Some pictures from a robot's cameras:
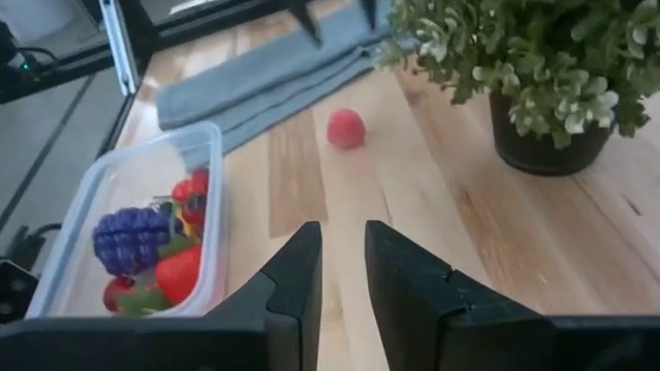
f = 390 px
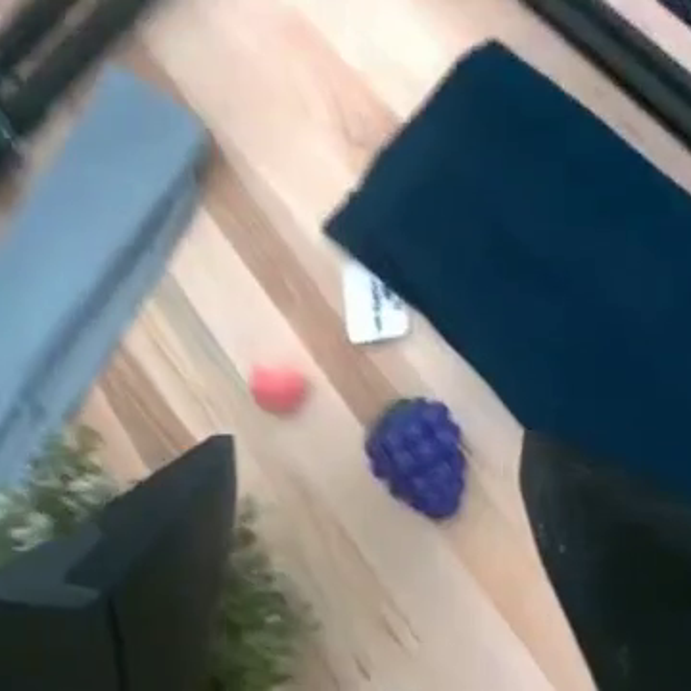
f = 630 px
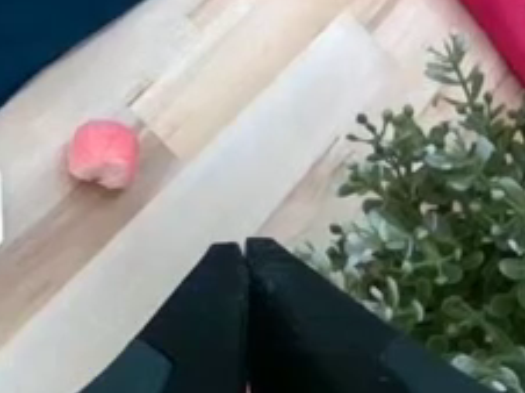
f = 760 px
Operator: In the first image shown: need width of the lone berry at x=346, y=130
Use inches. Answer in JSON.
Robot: {"estimate_in": 1.2}
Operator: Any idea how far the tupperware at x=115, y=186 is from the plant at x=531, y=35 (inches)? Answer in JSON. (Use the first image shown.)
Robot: {"estimate_in": 12.4}
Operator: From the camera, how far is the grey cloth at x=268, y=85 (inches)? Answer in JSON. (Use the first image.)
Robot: {"estimate_in": 16.7}
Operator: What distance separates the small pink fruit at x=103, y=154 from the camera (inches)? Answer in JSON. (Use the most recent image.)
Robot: {"estimate_in": 12.3}
